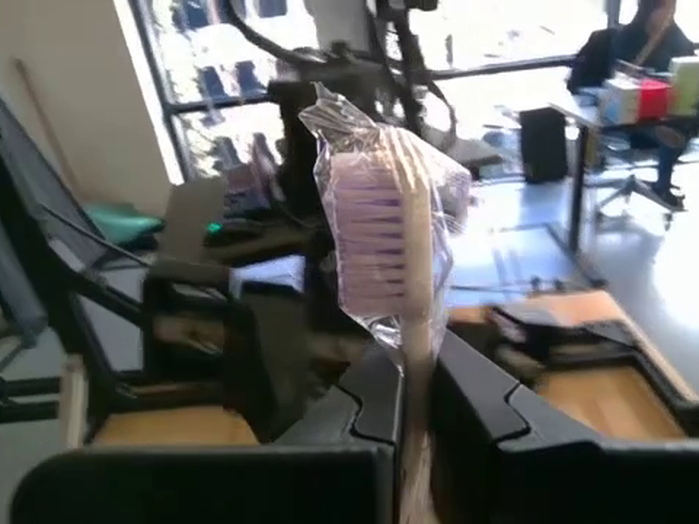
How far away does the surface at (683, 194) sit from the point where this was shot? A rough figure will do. 292 cm
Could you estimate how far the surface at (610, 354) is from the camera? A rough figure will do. 61 cm
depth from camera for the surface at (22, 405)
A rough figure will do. 70 cm
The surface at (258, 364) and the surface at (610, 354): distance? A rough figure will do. 58 cm
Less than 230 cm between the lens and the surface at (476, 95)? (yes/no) No
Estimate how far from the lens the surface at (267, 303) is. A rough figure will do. 19 cm
